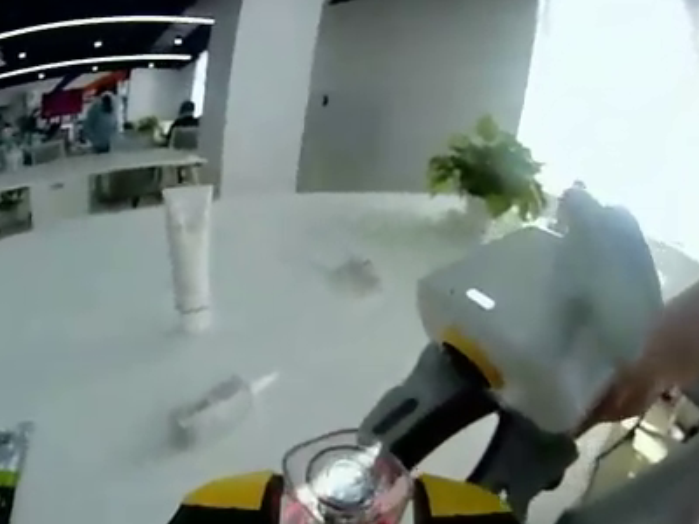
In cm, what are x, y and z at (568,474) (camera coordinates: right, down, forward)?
(22.4, 20.6, 28.0)

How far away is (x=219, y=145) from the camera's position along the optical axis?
2.53 metres

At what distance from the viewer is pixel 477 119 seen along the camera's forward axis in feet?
8.01

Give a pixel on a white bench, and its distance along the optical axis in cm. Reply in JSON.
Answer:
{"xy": [105, 343], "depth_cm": 38.7}

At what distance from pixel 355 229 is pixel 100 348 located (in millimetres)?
701

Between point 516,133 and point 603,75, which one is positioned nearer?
point 603,75

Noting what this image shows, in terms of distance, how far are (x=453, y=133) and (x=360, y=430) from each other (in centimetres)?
276.0

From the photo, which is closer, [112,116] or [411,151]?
[411,151]

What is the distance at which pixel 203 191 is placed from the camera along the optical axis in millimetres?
398

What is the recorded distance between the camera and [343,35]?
316.4 centimetres

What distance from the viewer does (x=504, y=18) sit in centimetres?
211.0

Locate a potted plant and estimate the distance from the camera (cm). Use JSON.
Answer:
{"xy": [488, 170], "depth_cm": 100.0}

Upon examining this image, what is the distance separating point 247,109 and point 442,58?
1533 millimetres

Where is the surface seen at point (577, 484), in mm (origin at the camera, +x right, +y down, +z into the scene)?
(229, 212, 266)

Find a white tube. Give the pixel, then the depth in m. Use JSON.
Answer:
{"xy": [187, 252], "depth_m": 0.400}

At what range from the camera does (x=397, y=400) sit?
0.17 metres

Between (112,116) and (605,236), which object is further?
(112,116)

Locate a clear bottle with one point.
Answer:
(219, 407)

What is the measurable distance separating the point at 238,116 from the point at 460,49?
172.4 centimetres

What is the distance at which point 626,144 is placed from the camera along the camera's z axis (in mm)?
1731

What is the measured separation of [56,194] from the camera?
168.9 centimetres
